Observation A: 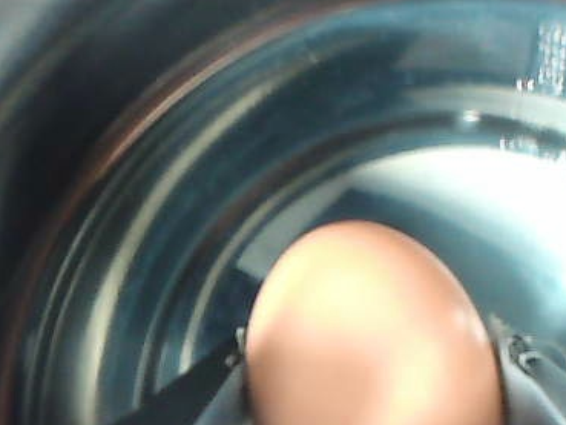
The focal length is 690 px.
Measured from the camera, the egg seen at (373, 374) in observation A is 11.8 centimetres away.
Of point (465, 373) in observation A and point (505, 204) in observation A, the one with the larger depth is point (505, 204) in observation A.
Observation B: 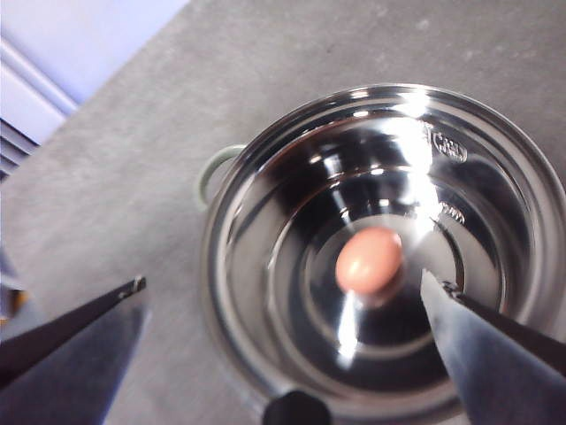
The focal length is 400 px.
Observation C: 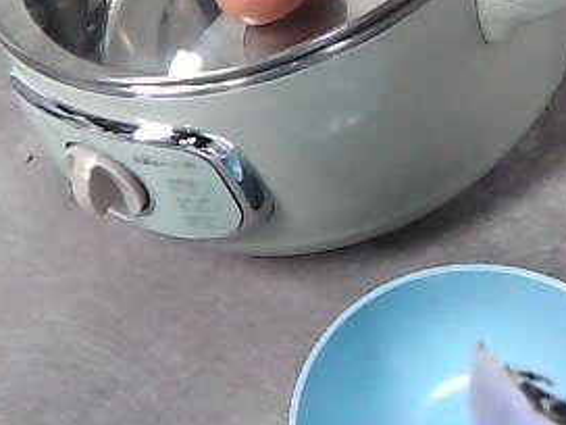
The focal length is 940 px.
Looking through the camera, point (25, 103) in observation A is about 13.5 centimetres away.
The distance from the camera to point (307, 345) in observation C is 40.7 centimetres.
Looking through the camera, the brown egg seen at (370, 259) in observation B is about 29.8 centimetres away.
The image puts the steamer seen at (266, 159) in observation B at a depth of 31.9 centimetres.
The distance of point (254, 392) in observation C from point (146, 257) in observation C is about 9.2 centimetres.
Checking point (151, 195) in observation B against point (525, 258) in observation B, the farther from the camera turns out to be point (151, 195) in observation B.
